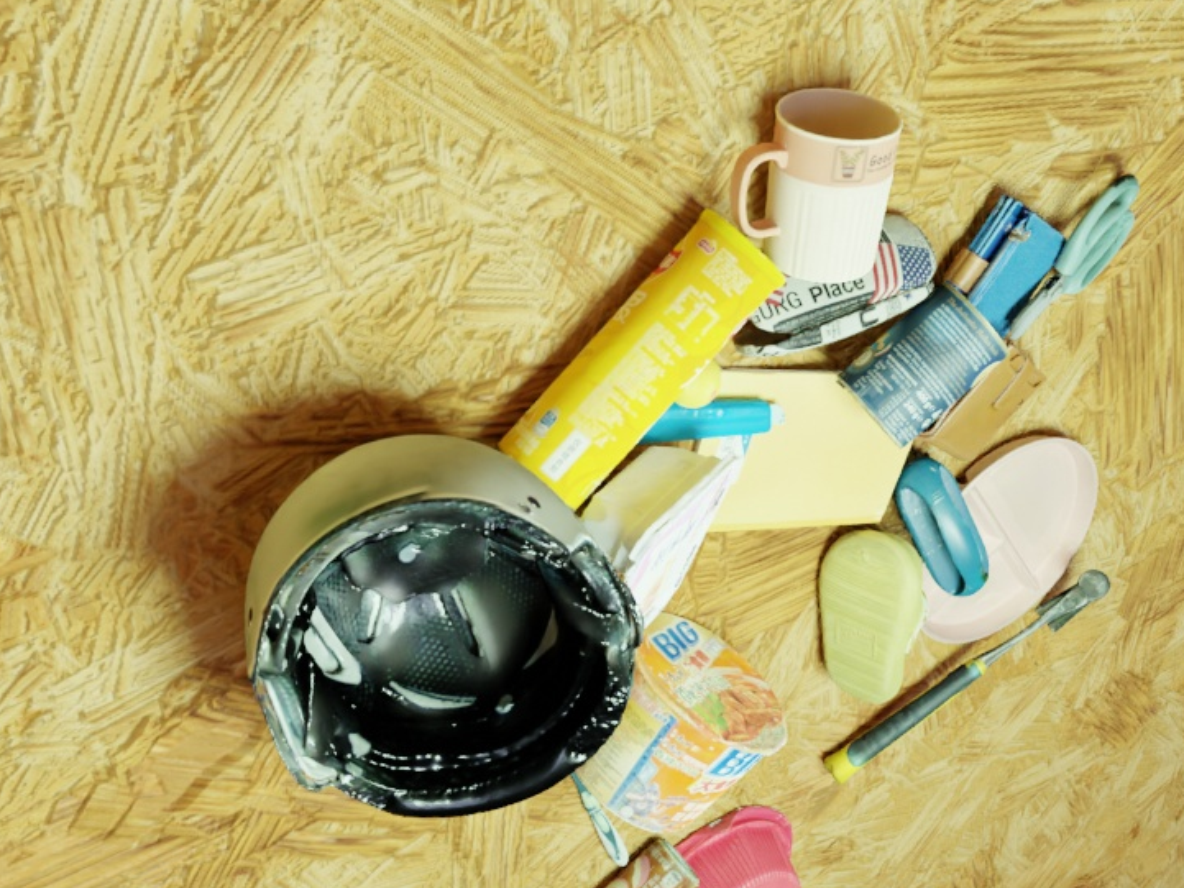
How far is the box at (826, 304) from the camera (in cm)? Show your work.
Edge pixels: (743, 356), (925, 236)
Physical size ≈ 15.6 cm
Size in the image = √((925 - 743)² + (356 - 236)²) = 218 px
Focal length ≈ 1510 px
Distance = focal length × physical size / size in the image = 1510 × 15.6 / 218 = 108.1 cm
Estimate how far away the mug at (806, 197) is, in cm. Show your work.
Edge pixels: (815, 87), (815, 283)
Physical size ≈ 12.9 cm
Size in the image = 283 - 87 = 196 px
Distance = focal length × physical size / size in the image = 1510 × 12.9 / 196 = 99.4 cm
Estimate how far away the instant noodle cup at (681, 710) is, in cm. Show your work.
Edge pixels: (599, 802), (743, 659)
Physical size ≈ 15.8 cm
Size in the image = √((743 - 599)² + (802 - 659)²) = 203 px
Distance = focal length × physical size / size in the image = 1510 × 15.8 / 203 = 117.5 cm
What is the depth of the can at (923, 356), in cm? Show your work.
Edge pixels: (871, 414), (981, 312)
Physical size ≈ 11.2 cm
Size in the image = √((981 - 871)² + (414 - 312)²) = 150 px
Distance = focal length × physical size / size in the image = 1510 × 11.2 / 150 = 112.7 cm
